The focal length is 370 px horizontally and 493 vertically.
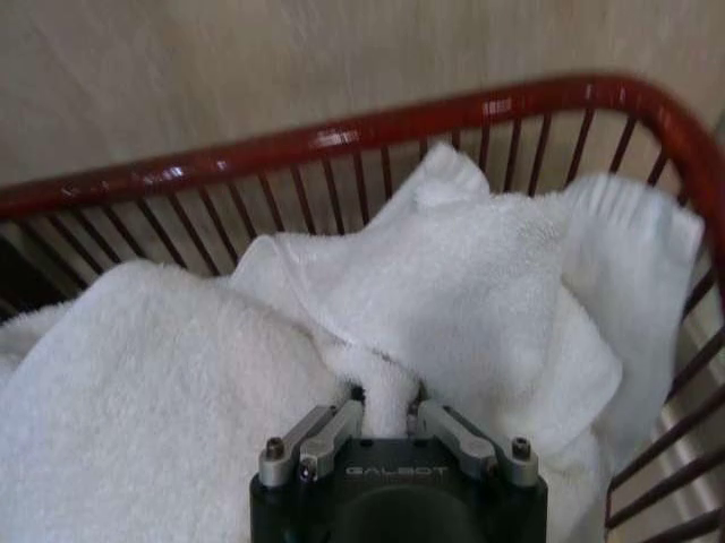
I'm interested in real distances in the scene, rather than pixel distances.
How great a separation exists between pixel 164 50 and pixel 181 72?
12 mm

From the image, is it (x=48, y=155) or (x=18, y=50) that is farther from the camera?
(x=48, y=155)

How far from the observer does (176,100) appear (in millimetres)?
231

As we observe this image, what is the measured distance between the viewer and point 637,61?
9.34 inches

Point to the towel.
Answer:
(476, 282)

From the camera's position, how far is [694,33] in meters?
0.230

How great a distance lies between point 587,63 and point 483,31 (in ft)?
0.242

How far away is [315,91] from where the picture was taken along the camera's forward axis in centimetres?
23.6

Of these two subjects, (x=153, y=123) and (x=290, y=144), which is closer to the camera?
(x=290, y=144)

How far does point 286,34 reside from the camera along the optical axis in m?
0.215

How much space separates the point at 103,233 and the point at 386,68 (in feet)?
0.685

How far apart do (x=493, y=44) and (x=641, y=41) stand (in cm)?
9.5

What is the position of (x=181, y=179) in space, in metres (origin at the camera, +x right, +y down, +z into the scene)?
(-0.108, -0.042, 0.213)

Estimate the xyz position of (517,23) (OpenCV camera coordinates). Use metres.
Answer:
(0.091, -0.115, 0.221)

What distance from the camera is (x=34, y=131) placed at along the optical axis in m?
0.236

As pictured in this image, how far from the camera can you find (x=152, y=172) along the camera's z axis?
0.212m

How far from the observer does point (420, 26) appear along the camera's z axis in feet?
0.718
